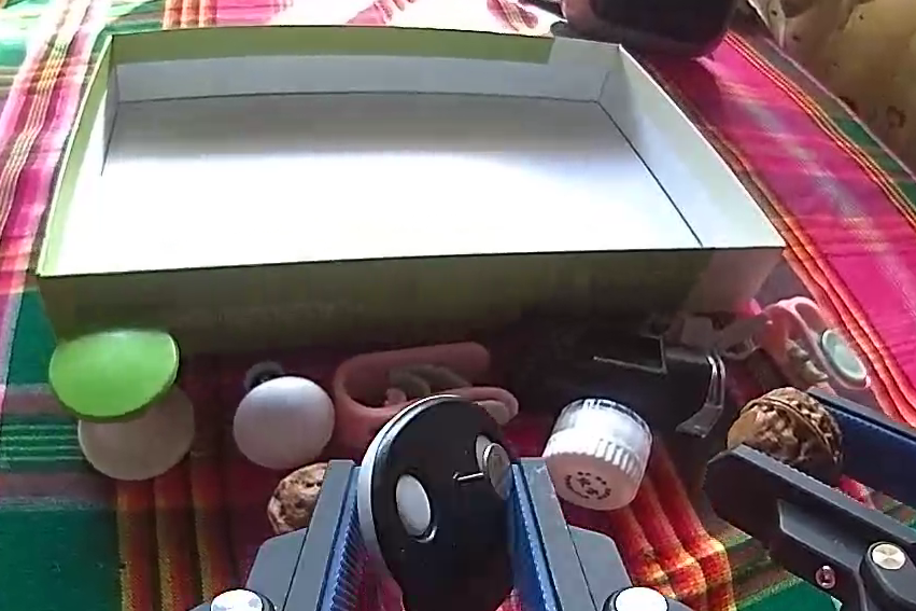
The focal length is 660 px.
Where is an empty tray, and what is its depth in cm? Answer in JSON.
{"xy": [221, 290], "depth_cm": 16.4}
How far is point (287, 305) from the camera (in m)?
0.18
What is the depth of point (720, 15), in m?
0.37
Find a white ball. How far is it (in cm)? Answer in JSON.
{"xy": [282, 421], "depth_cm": 15.6}
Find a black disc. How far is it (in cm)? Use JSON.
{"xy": [444, 513], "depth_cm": 10.7}
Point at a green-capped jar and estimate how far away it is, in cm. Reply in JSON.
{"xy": [118, 398], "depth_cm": 14.0}
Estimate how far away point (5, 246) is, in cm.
20.0
